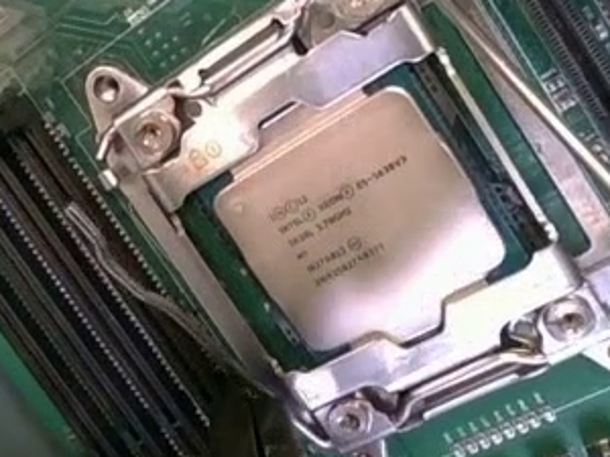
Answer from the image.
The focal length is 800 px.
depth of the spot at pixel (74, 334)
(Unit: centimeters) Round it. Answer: 17 cm
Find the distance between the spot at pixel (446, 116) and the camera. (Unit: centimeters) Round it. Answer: 15 cm
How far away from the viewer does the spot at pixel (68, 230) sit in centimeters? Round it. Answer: 17 cm
